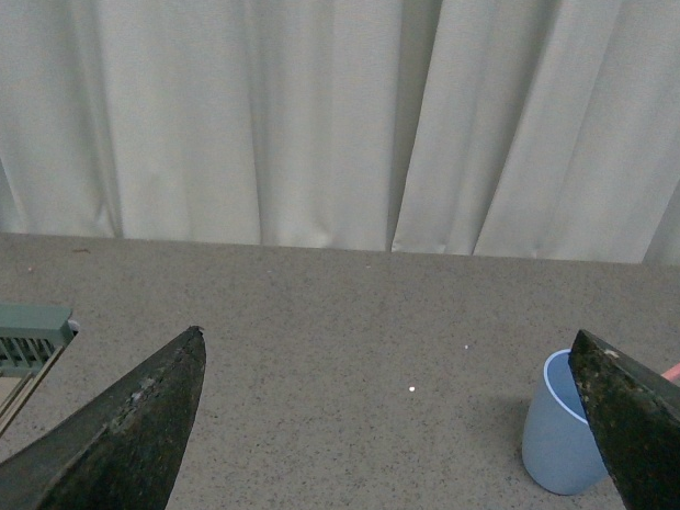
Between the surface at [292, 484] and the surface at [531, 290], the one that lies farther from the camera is the surface at [531, 290].
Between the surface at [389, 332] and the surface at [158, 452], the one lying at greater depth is the surface at [389, 332].
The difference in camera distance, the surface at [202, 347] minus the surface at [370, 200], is -0.53 m.
